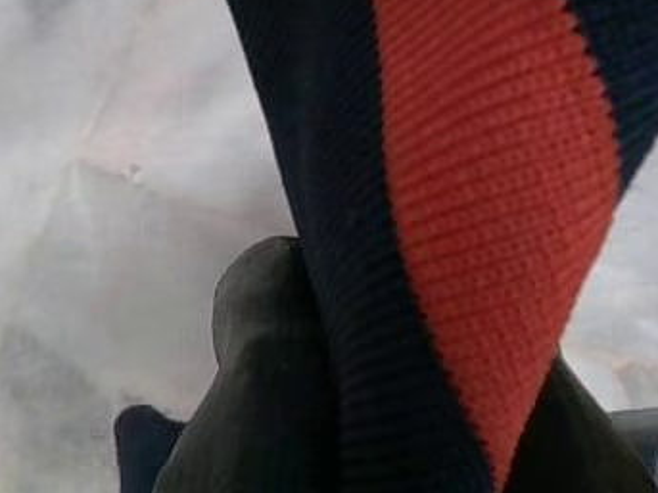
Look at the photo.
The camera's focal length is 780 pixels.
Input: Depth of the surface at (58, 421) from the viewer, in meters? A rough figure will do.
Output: about 0.71 m
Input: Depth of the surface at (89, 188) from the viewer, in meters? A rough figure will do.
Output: about 0.73 m
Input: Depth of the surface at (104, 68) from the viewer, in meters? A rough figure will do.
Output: about 0.74 m
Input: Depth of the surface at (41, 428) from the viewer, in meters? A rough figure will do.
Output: about 0.71 m
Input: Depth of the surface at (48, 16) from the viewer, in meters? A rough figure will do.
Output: about 0.74 m
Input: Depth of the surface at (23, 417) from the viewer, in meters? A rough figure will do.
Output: about 0.71 m
